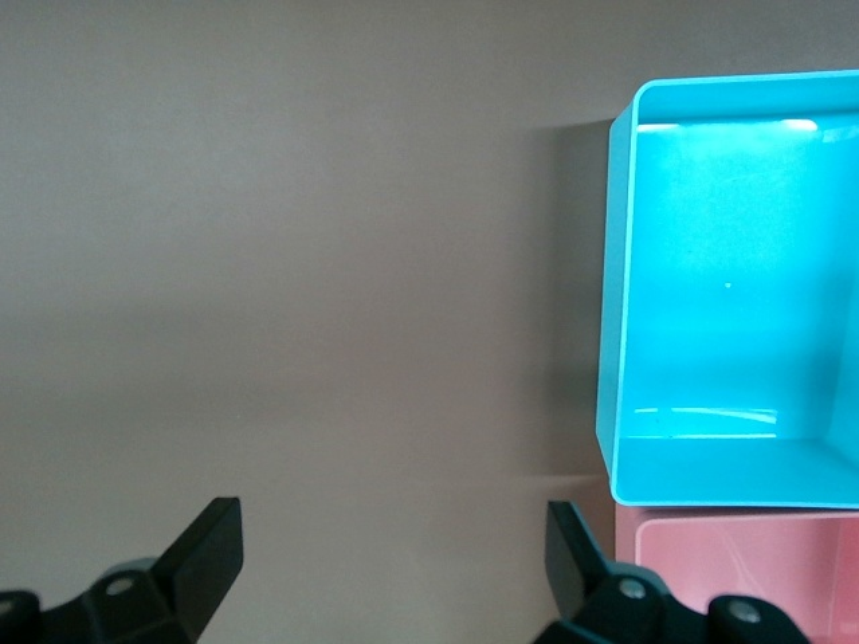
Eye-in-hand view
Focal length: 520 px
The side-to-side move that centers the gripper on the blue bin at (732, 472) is twenty-seven centimetres to the right.
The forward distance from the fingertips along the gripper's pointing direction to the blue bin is twenty-seven centimetres.
